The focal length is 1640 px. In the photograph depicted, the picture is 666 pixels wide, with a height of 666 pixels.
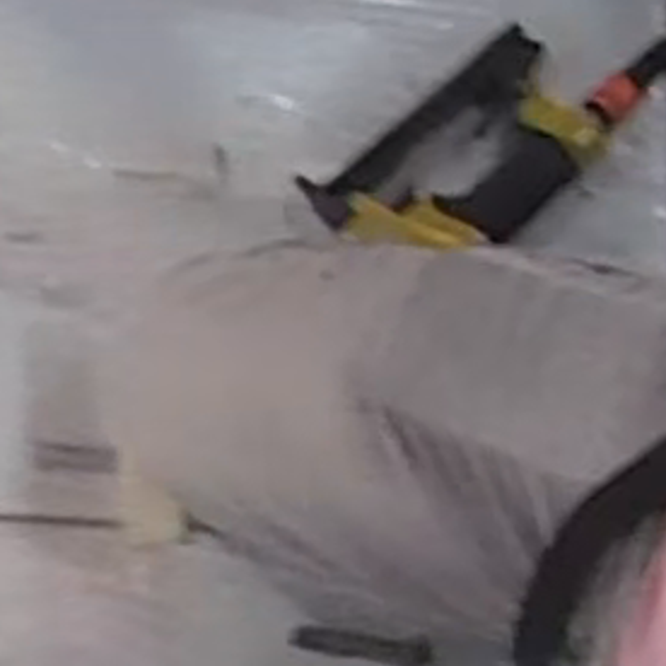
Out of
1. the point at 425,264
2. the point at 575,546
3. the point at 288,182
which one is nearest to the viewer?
the point at 575,546

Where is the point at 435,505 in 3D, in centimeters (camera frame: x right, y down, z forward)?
(4.7, 7.8, 75.3)

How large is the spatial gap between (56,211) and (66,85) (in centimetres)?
8.6

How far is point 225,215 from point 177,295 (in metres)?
0.120

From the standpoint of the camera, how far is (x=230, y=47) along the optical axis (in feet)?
3.411

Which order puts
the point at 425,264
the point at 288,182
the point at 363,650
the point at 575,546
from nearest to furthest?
the point at 575,546
the point at 425,264
the point at 363,650
the point at 288,182

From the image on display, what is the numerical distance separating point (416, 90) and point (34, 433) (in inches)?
12.50

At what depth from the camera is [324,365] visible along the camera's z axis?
2.498 ft

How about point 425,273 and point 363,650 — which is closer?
point 425,273

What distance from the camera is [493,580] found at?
29.76 inches

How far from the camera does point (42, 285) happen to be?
0.976 meters

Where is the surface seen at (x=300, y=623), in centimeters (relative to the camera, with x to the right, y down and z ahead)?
(-1.7, 15.6, 89.6)

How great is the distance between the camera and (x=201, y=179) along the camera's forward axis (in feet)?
3.282

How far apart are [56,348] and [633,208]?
358 millimetres

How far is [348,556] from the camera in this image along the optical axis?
0.785 m

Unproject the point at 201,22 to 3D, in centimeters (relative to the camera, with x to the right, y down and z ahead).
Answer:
(-8.5, -20.0, 104.7)

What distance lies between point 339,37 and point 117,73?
14.5cm

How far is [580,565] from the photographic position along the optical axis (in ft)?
2.272

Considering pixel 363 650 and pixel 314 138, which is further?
pixel 314 138

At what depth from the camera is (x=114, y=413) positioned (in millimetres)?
946

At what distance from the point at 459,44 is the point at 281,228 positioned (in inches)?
7.03

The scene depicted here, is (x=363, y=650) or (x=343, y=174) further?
(x=343, y=174)

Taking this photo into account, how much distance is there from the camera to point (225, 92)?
3.359 feet
